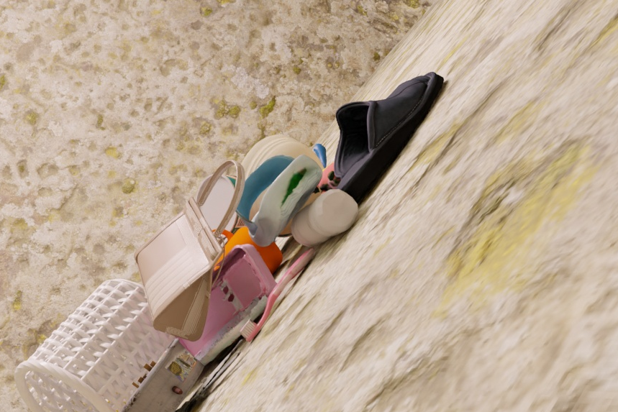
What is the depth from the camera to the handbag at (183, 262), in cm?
80.3
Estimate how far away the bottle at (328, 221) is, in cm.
71.4
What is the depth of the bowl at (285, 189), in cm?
95.7
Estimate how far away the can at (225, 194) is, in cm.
103.7
